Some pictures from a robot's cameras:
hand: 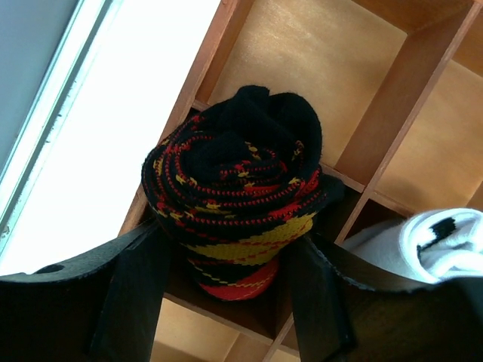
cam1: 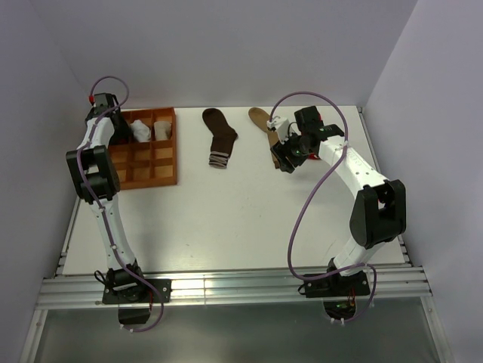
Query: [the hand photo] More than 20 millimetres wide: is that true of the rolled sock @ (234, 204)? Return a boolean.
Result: True
